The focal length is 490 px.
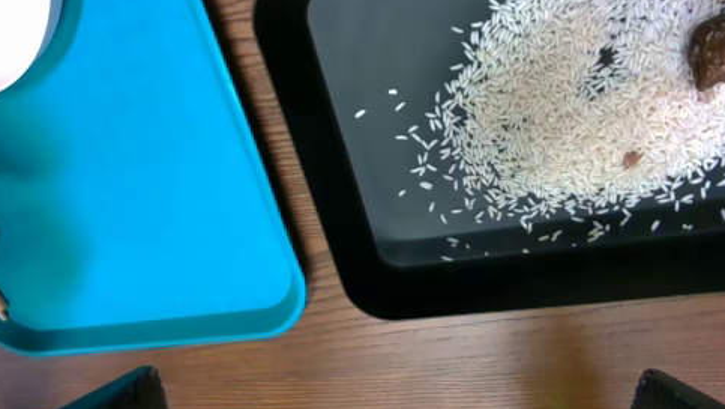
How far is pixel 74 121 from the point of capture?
318 millimetres

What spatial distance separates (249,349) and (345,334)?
8.1cm

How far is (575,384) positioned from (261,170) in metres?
0.244

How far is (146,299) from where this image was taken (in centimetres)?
37.3

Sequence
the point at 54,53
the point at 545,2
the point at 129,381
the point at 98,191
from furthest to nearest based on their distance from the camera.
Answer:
the point at 98,191 → the point at 54,53 → the point at 545,2 → the point at 129,381

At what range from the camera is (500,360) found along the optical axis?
1.042 ft

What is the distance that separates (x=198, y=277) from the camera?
0.350 m

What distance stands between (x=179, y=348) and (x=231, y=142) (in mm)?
189

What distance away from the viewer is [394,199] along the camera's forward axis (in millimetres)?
286

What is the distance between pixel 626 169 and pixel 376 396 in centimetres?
23.6

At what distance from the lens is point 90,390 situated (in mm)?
441

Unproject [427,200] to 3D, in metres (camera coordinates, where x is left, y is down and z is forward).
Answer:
(-0.038, -0.002, 0.281)

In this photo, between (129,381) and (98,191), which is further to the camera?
(98,191)

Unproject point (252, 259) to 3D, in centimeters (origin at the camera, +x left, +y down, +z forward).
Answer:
(7.3, 3.7, 33.1)

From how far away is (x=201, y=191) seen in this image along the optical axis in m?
0.317

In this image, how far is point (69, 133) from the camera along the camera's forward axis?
0.323 m

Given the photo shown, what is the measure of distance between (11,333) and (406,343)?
32.8 centimetres

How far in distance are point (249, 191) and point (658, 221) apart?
237mm

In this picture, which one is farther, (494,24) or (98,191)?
(98,191)

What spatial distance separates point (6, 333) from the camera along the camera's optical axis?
413mm

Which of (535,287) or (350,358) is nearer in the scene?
(535,287)

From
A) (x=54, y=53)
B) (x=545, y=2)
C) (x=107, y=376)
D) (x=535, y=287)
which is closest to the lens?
(x=545, y=2)

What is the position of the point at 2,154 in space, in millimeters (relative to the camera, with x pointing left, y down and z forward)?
(242, -34, 344)
